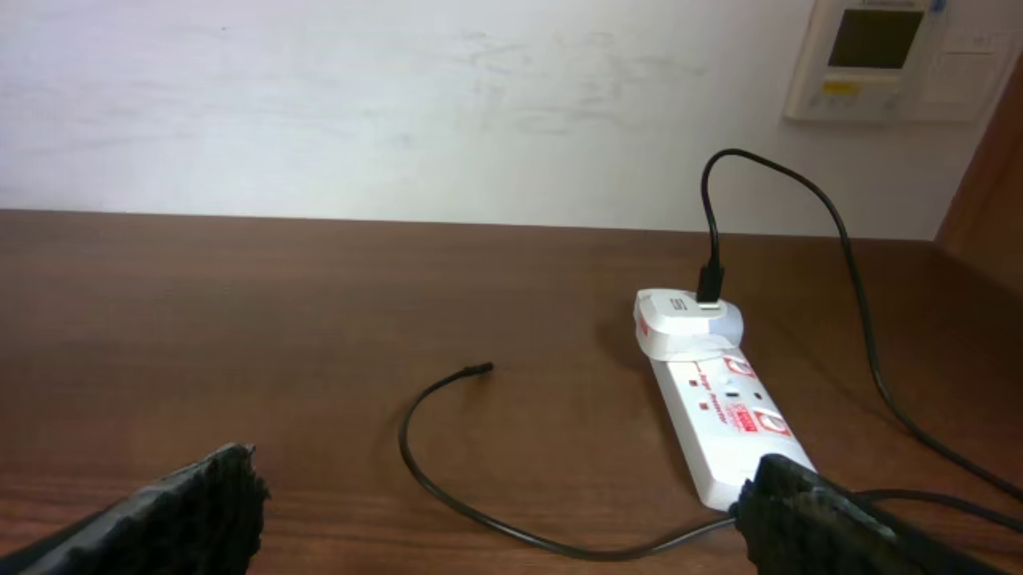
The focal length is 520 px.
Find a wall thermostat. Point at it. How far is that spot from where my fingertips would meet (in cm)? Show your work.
Where the fingertips would meet: at (505, 476), depth ≈ 9.5 cm
Wall thermostat: at (865, 55), depth ≈ 52.2 cm
Forward = object depth − fingertip depth = 52.2 − 9.5 = 42.7 cm
Right of the fingertips ≈ 36.5 cm
Down from the fingertips ≈ -27.0 cm
Total distance = √(forward² + right² + down²) = √(42.7² + 36.5² + (-27.0)²) = 62.3 cm
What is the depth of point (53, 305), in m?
0.438
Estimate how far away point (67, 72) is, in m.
0.532
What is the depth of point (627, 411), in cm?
35.6
